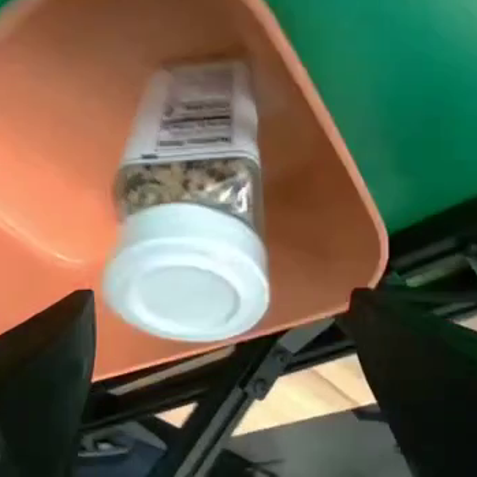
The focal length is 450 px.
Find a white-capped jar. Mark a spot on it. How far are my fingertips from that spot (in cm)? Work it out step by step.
Where the fingertips would meet: pixel (231, 309), depth ≈ 10.9 cm
White-capped jar: pixel (192, 209), depth ≈ 11.1 cm
Ahead = object depth - fingertip depth = 11.1 - 10.9 = 0.2 cm
Right of the fingertips ≈ -1.0 cm
Down from the fingertips ≈ -2.5 cm
Total distance = sqrt(ahead^2 + right^2 + down^2) = sqrt(0.2^2 + (-1.0)^2 + (-2.5)^2) = 2.7 cm
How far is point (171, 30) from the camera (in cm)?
17.4
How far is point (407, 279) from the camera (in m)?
0.240
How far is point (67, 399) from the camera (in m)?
0.085
